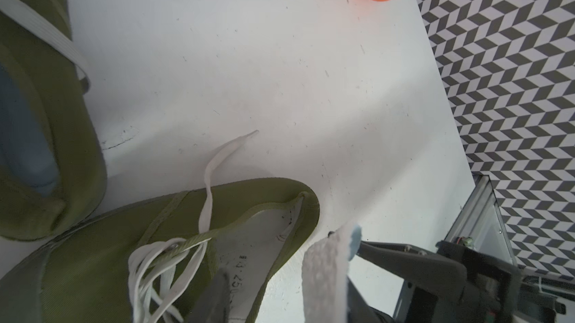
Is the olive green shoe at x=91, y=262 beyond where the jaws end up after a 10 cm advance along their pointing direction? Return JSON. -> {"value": false}
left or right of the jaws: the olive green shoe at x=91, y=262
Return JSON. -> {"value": "left"}
